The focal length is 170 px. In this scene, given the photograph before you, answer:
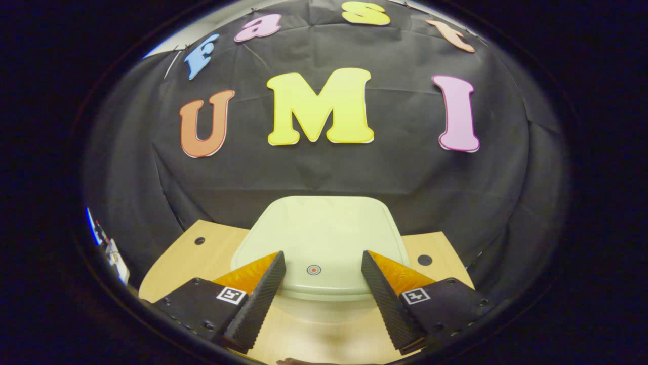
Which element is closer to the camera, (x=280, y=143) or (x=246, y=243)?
(x=246, y=243)

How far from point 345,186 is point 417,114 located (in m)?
0.35

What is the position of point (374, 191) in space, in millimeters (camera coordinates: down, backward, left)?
(14, -502, -158)

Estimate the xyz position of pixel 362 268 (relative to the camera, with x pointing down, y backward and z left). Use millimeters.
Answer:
(91, -140, -37)

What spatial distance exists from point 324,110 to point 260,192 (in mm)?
391

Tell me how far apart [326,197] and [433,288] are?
0.24m

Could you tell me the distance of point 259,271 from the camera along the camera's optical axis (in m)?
0.10

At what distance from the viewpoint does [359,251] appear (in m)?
0.17

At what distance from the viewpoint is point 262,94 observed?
1.409ft

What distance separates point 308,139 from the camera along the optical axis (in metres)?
0.48

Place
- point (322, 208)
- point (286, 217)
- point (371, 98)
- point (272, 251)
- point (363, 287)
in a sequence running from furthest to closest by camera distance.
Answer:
point (371, 98) > point (322, 208) > point (286, 217) > point (272, 251) > point (363, 287)

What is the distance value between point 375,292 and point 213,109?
0.73 meters

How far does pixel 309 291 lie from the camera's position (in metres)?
0.12

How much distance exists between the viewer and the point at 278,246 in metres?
0.18

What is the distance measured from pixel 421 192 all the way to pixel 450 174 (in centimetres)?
13.1

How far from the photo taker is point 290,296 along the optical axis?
124 millimetres

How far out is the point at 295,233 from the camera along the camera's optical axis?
199 millimetres

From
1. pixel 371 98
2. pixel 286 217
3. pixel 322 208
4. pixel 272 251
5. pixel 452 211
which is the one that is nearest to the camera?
pixel 272 251

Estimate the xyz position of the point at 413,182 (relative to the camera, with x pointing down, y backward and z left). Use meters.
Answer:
(-0.022, -0.465, -0.285)

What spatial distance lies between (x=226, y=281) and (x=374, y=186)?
0.48m

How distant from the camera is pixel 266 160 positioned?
1.688ft

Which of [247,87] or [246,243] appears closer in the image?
[246,243]

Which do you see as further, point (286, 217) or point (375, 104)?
point (375, 104)
